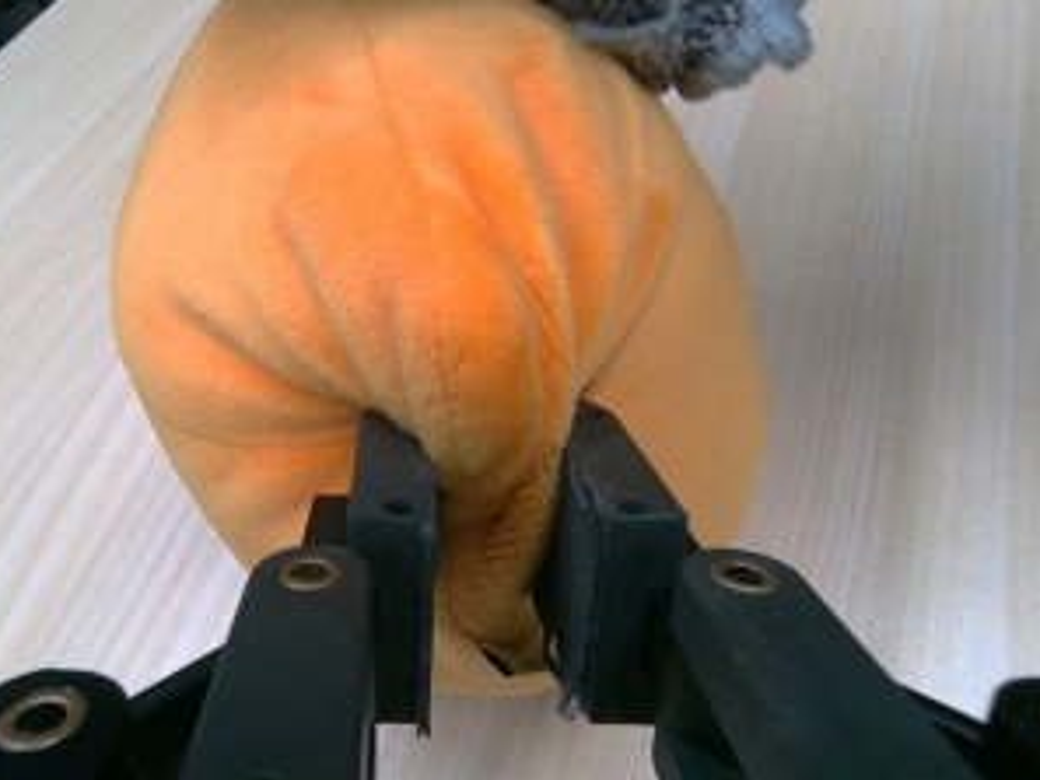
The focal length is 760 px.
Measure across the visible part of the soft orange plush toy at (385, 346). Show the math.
Real size: about 9.6 cm
Edge pixels: (120, 346), (754, 346)
Size in pixels = 754 - 120 = 634 px
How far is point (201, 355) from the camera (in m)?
0.095
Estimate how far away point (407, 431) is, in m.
0.090
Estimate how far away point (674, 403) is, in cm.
11.2
